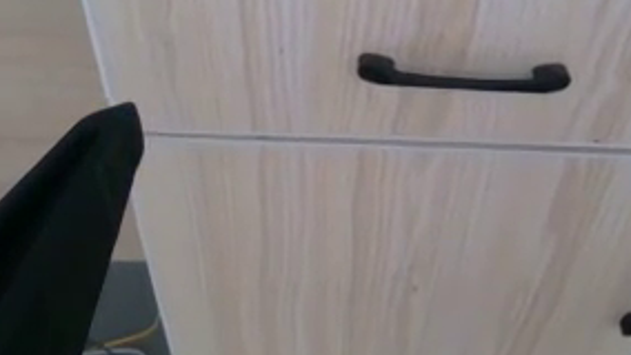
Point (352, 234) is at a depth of 22 inches.
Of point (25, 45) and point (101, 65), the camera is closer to point (101, 65).
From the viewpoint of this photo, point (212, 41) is 18 inches away.
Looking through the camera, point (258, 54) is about 18 inches away.
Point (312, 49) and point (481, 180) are 6 inches apart.
